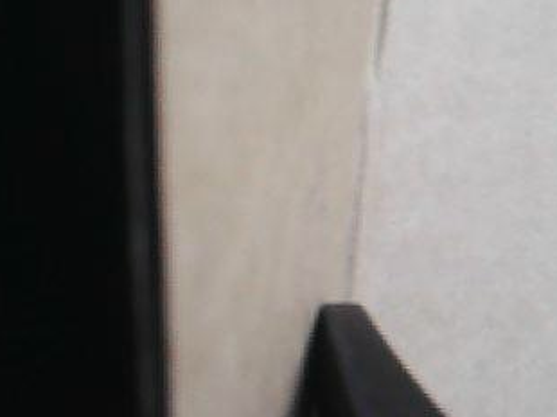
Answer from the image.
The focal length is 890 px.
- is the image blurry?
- Yes, it's quite blurry.
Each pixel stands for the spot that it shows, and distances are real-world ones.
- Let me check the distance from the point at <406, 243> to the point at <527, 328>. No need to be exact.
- 5 centimeters
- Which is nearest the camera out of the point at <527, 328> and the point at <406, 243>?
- the point at <406, 243>
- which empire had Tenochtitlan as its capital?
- The Aztec Empire
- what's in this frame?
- A blurry close-up with a black area on the left, a beige vertical strip, a pale grey-white surface on the right, and a dark pointed shape at the bottom that may be part of the gripper.
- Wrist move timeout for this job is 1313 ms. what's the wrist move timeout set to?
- The wrist move timeout is 1313 ms.
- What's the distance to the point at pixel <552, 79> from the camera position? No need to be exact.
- 17 centimeters
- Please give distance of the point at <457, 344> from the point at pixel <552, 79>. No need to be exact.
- 5 centimeters
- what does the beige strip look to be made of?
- Possibly wood, too blurry to be sure
